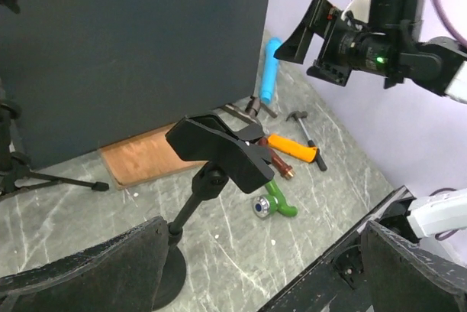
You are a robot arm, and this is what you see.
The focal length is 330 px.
The tripod stand located at (8, 162) sits on which side of the fingers, left or right?
Left
Say whether the arm needs to shift left or right to align with the wooden board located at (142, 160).
Left
how far do I still have to push forward to be even with the wooden board
Report lengths in millimetres.
~285 mm
By how much should the gripper move forward to bring its tips level with the tripod stand located at (8, 162), in millimetres?
~164 mm
